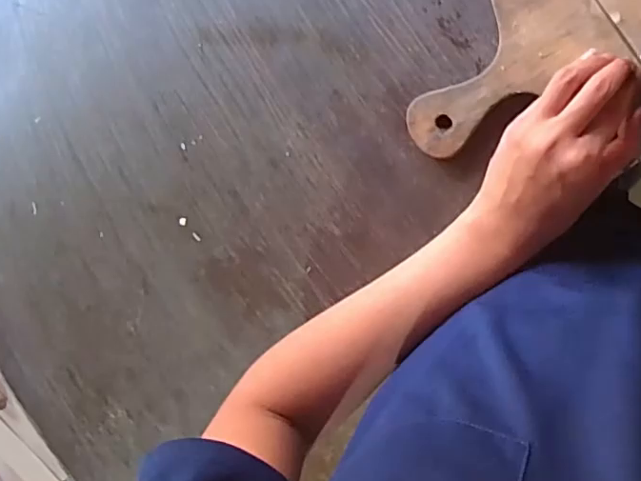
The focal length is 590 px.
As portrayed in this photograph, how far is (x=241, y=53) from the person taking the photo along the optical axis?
1.641ft

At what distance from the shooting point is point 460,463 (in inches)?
10.01

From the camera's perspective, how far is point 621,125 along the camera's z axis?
359 mm

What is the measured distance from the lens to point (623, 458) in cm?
23.9

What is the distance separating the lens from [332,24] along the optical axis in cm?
46.1
